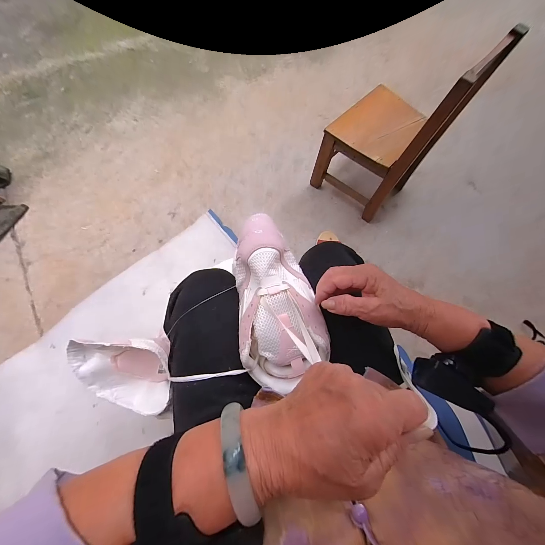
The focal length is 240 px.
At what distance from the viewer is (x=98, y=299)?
77.7cm

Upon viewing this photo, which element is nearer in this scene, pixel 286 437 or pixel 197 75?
pixel 286 437

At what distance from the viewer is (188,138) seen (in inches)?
40.21

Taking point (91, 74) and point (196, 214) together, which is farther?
point (91, 74)

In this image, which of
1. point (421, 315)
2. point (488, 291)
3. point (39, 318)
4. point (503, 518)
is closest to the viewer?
point (503, 518)

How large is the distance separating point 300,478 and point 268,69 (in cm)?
148.0

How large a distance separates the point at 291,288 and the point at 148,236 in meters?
0.749

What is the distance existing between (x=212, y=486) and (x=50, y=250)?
3.512ft

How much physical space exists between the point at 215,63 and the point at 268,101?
372 mm

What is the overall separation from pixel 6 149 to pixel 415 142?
1563mm

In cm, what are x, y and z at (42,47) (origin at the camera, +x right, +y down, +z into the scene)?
(-117.2, -114.7, 122.3)

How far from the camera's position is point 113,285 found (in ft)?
2.619

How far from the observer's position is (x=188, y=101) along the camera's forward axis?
109.5 centimetres

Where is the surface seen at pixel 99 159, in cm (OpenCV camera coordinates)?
(-70.9, -46.2, 98.4)

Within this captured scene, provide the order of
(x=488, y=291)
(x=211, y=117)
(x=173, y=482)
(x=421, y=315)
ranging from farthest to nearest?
(x=211, y=117) → (x=488, y=291) → (x=421, y=315) → (x=173, y=482)

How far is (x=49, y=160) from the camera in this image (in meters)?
1.005

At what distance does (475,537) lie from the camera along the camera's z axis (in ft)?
0.527

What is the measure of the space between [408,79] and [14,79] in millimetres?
1833

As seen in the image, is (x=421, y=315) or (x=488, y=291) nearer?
(x=421, y=315)

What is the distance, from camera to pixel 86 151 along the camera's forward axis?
3.283ft

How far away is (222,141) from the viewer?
1012mm

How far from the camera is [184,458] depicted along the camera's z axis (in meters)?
0.149

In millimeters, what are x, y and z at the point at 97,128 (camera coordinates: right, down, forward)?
(-766, -627, 1047)
